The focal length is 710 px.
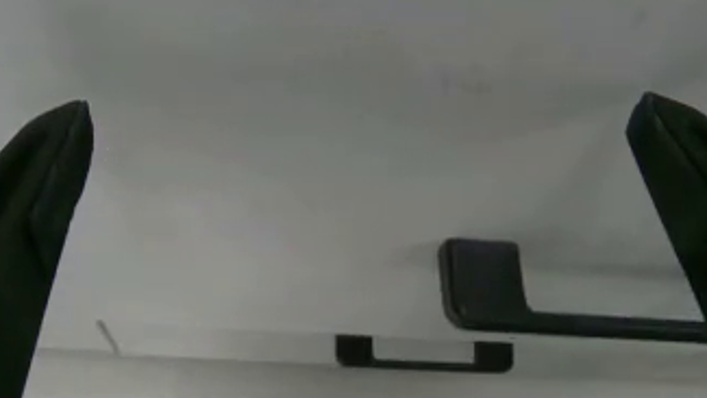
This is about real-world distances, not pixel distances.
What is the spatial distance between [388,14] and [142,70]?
0.05m

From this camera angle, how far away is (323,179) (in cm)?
16.7

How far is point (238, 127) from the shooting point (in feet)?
0.48

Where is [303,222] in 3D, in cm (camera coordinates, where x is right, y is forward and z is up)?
(-1.4, 18.9, -0.6)

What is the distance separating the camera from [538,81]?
13.5cm

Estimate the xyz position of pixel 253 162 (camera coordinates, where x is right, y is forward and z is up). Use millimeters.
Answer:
(-23, 160, 8)

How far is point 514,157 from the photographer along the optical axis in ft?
0.53

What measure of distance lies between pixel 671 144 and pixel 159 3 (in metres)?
0.09

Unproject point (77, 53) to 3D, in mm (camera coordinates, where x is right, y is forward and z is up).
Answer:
(-51, 126, 27)

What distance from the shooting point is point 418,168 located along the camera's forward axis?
0.539 feet

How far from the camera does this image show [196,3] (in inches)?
4.59

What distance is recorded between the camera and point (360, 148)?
156 mm

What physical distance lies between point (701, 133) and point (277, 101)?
75 mm

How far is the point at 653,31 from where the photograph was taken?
122mm

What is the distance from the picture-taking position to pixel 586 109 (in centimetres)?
14.4

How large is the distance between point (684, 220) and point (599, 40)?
33mm
